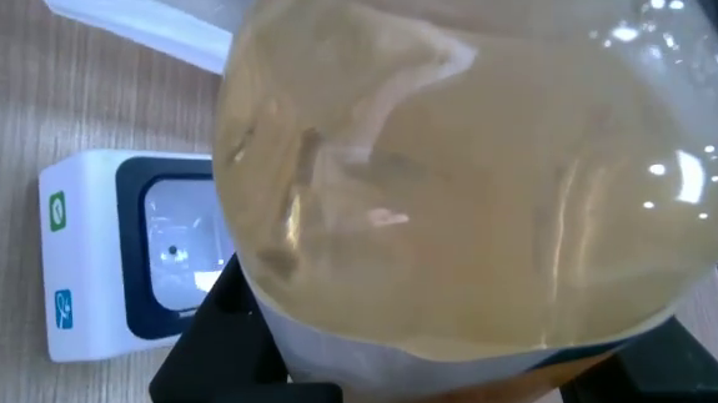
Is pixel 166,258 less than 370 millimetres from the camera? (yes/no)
Yes.
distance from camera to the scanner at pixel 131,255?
204 millimetres.
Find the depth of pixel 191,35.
249 millimetres.
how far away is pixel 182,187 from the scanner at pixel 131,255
46 millimetres.
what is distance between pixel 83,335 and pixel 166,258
49 millimetres.
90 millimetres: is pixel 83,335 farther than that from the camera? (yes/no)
Yes.
